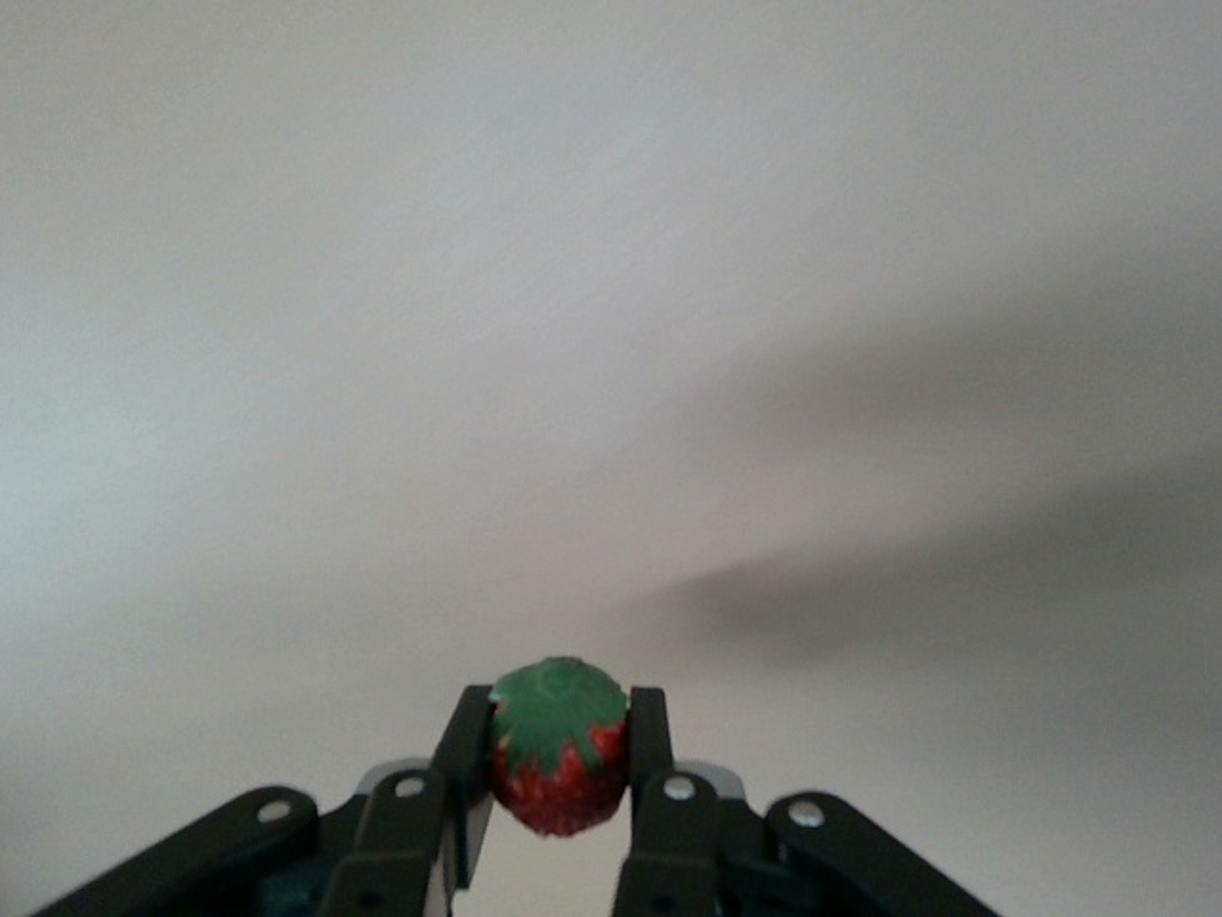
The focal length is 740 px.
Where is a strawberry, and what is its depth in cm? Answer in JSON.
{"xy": [558, 707], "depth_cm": 13.7}
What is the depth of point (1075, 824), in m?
0.22
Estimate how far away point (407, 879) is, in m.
0.09
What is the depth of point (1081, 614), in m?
0.20
